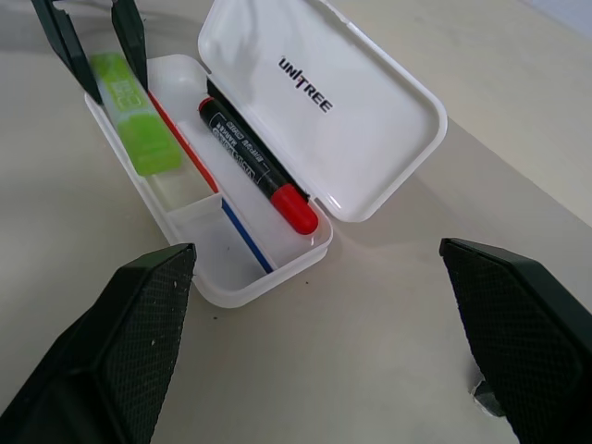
- I'm wondering whether the green highlighter is less wide than 1.3 cm.
- No
